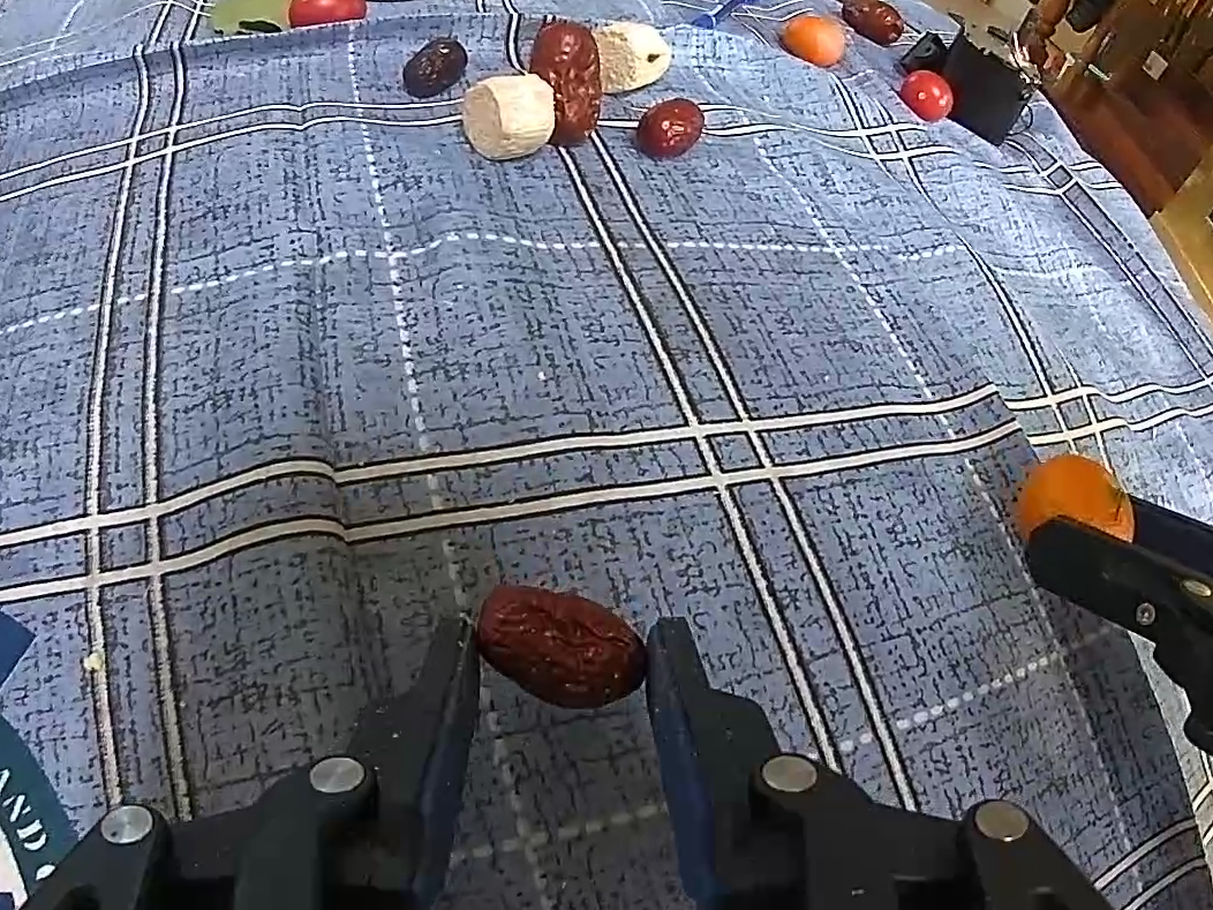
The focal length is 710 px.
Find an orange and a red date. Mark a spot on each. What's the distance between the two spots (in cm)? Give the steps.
Orange: pixel (1069, 484), depth ≈ 14.6 cm
Red date: pixel (569, 652), depth ≈ 11.4 cm
Gap across the image ≈ 12.9 cm
Depth gap = 14.6 − 11.4 = 3.2 cm
Straight-line distance = √(gap across the image² + depth gap²) = √(12.9² + 3.2²) = 13.3 cm
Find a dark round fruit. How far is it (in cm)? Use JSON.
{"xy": [435, 68], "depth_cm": 23.6}
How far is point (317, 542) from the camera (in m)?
0.145
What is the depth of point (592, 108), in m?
0.228
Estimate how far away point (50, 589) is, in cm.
12.6
